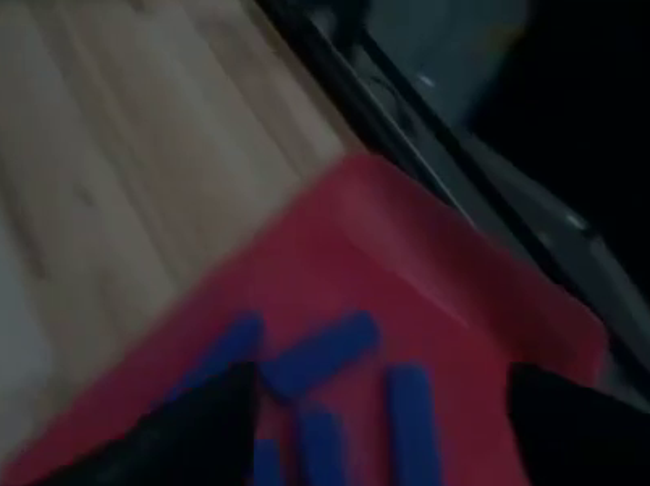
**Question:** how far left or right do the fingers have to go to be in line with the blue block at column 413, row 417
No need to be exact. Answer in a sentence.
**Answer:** The left/right displacement of the blue block at column 413, row 417 relative to the tool tip is 3 cm right.

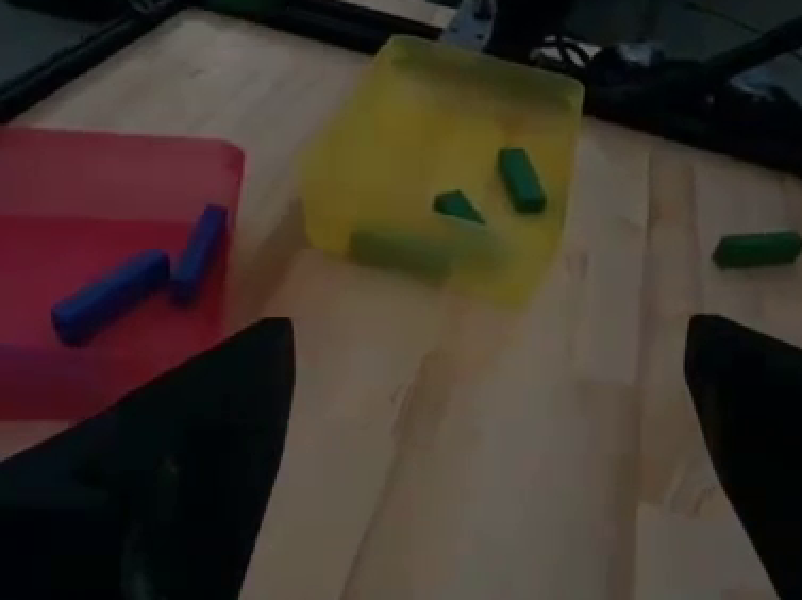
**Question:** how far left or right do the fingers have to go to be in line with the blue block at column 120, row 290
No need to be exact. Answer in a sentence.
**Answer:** The left/right displacement of the blue block at column 120, row 290 relative to the tool tip is 20 cm left.

